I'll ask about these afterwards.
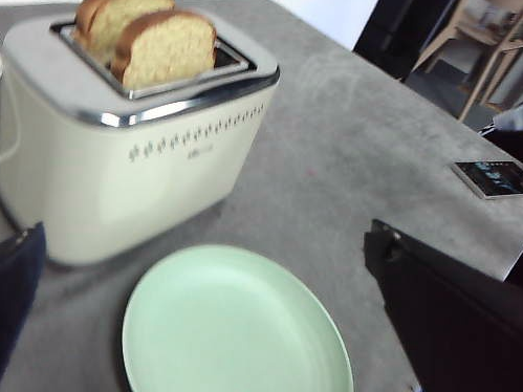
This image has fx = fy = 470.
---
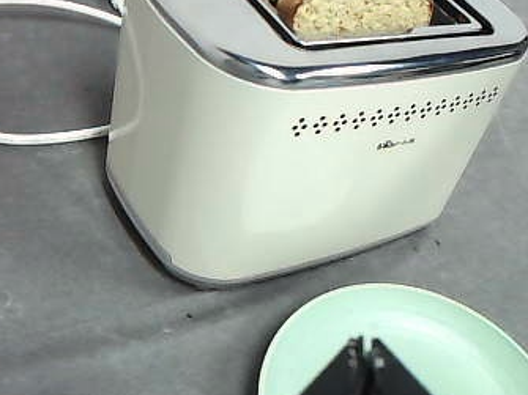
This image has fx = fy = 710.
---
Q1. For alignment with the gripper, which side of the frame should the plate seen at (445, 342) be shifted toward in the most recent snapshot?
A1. Left

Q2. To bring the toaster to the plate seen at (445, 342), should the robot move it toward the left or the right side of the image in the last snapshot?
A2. Right

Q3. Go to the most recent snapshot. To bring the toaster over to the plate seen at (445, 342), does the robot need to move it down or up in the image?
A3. Down

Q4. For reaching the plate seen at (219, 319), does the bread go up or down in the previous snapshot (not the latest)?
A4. Down

